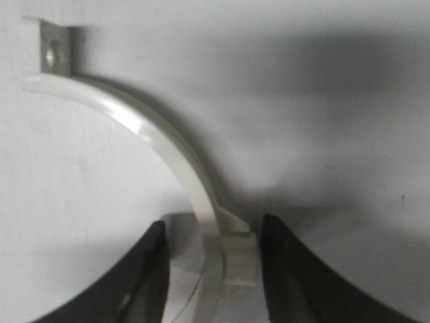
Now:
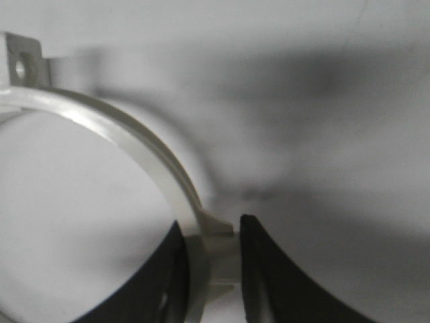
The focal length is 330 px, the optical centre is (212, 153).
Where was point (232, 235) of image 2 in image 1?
on the gripper
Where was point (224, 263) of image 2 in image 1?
moved
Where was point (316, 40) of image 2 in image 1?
out of view
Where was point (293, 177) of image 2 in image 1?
out of view
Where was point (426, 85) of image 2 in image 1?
out of view
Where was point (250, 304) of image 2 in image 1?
on the gripper
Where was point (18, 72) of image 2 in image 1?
moved
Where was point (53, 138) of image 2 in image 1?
out of view
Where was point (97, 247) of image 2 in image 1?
out of view
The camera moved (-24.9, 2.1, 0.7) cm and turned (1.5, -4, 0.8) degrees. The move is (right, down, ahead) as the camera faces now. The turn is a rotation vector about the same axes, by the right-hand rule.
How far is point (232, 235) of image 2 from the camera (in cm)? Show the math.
In image 1: it moves with the camera, so can't triangulate
Estimated depth ≈ 10.5 cm
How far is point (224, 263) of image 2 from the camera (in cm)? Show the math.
In image 1: it moved, so can't triangulate
Estimated depth ≈ 10.3 cm
